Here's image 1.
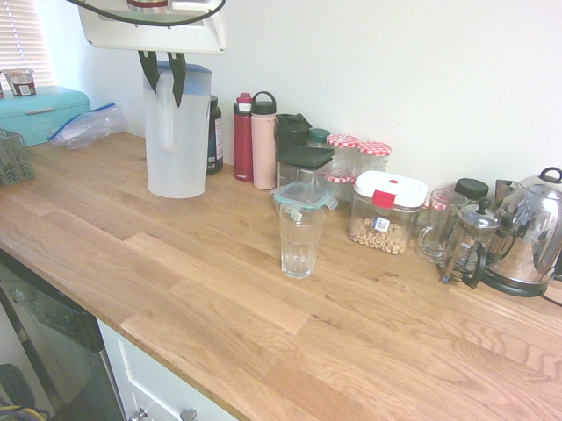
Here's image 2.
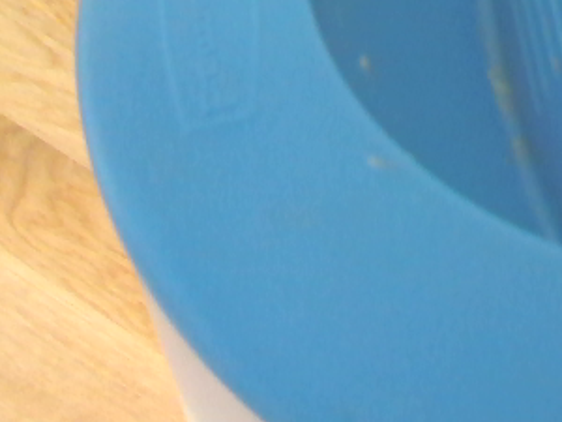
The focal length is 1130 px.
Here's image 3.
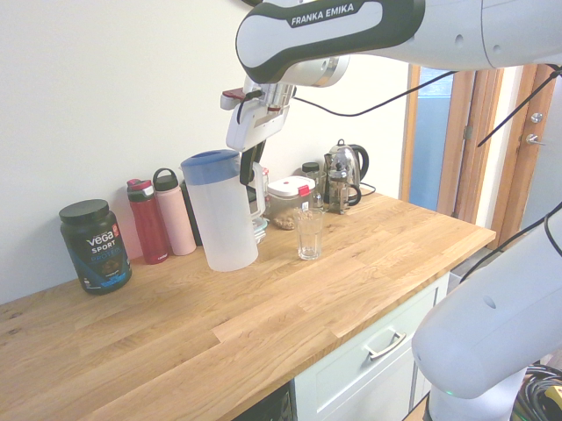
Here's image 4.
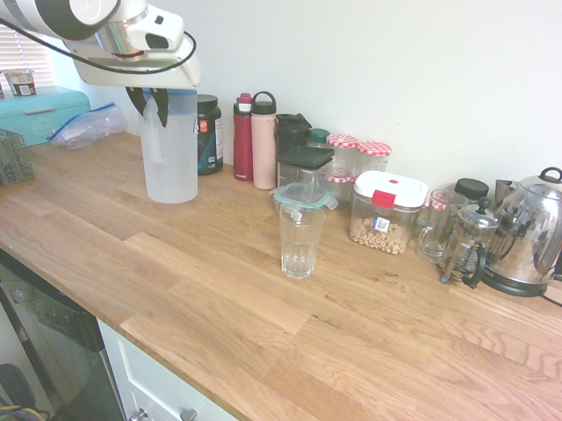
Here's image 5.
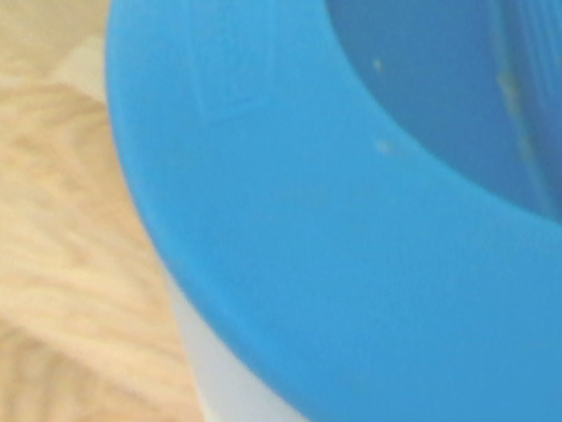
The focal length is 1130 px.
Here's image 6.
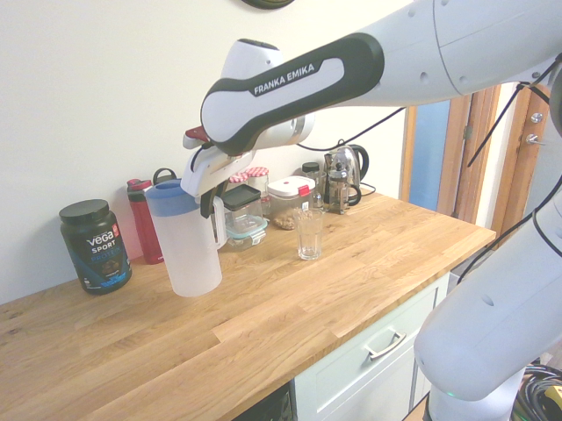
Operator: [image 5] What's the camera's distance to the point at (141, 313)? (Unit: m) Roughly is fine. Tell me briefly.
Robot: Maybe 0.44 m.
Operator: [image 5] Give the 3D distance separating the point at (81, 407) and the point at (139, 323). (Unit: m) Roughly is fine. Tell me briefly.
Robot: It comes to 0.04 m.
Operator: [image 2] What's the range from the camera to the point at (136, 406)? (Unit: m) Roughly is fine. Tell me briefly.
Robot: 0.47 m from the camera.
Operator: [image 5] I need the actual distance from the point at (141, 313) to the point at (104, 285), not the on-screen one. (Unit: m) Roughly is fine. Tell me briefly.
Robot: Straight line: 0.02 m.
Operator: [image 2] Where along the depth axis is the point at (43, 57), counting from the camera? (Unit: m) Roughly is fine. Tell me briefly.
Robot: 0.54 m or so.
